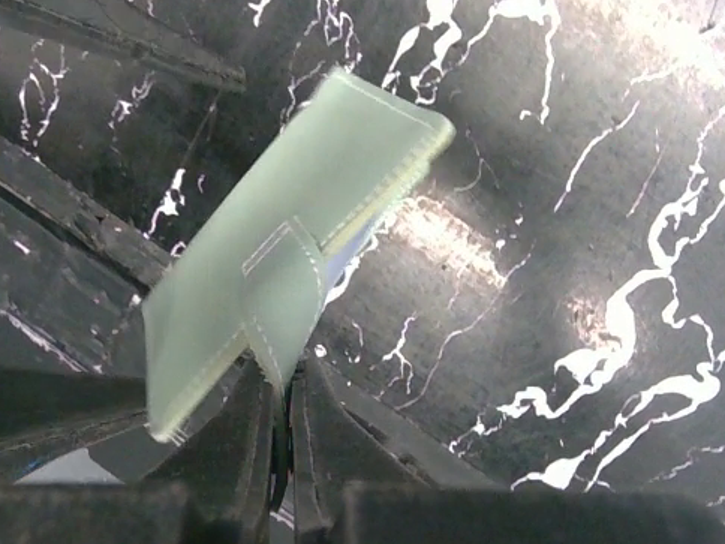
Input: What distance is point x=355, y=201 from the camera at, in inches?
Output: ~6.3 in
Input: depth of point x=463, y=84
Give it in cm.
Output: ~29.0 cm
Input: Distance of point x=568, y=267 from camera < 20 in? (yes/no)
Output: Yes
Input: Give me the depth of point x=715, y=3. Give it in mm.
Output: ~265 mm
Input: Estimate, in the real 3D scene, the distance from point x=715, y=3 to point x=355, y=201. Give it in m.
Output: ~0.193 m
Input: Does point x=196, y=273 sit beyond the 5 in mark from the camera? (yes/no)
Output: Yes
